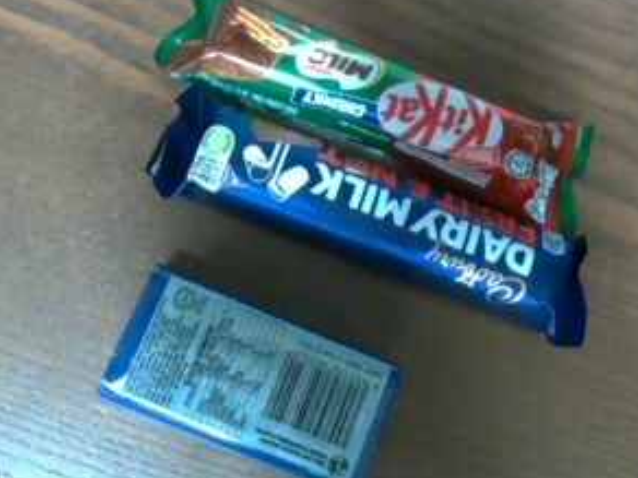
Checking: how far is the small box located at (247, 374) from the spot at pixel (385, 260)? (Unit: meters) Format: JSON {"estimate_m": 0.056}
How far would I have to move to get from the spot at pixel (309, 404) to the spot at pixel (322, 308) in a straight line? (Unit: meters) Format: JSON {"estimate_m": 0.037}
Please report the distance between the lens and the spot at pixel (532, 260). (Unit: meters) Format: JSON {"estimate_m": 0.220}
